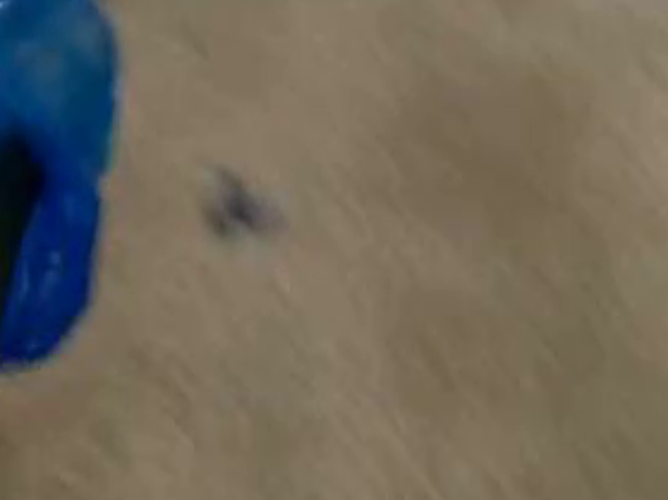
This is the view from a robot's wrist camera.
Q: Give the 3D distance separating the spot at pixel column 477, row 190 and the spot at pixel column 250, row 94. Give it in metres. Reply in plain English.
A: Estimated: 0.131 metres.
Q: How much is the distance from the spot at pixel column 549, row 214 to the spot at pixel column 458, row 72? Give it in metres. Reply in plain English.
A: Estimated: 0.085 metres.
Q: Estimate the camera's range to the spot at pixel column 250, row 94. Give it in metres. Reply in plain English.
A: Approximately 0.422 metres.
Q: How far from the spot at pixel column 451, row 422 is the spot at pixel column 322, row 226? Give it in metres. Reply in plain English.
A: It comes to 0.095 metres.
